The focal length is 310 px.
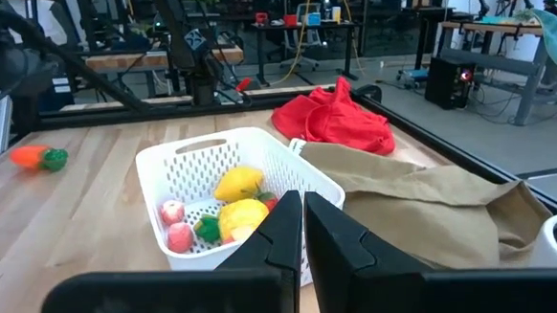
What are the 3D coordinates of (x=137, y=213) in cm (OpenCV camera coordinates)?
(-17.2, 7.0, 38.1)

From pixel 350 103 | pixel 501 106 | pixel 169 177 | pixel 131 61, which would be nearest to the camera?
pixel 169 177

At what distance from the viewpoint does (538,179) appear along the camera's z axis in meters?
2.15

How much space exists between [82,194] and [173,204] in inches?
5.99

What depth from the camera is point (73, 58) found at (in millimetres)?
610

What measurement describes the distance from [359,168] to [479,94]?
13.121 ft

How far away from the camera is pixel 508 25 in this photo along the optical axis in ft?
9.48

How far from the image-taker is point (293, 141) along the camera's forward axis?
0.53 m

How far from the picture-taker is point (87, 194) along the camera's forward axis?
421 millimetres

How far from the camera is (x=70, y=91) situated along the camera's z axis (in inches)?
62.48

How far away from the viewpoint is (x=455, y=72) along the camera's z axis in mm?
3188

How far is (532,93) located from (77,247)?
12.449 feet

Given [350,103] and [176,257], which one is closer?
[176,257]

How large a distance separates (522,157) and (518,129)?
0.68 meters

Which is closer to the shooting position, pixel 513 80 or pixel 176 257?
pixel 176 257

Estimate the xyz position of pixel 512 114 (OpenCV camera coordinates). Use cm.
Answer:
(248.5, -44.6, 325.4)

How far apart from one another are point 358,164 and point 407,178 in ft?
0.26

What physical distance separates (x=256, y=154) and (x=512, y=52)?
396.5 centimetres

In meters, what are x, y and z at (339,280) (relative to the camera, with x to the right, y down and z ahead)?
(0.013, 0.027, 0.068)

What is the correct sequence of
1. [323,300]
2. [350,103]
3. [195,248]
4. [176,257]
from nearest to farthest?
[323,300] < [176,257] < [195,248] < [350,103]

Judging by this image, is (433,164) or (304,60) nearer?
(433,164)

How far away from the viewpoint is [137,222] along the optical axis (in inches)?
14.48

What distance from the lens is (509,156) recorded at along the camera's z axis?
7.992 feet
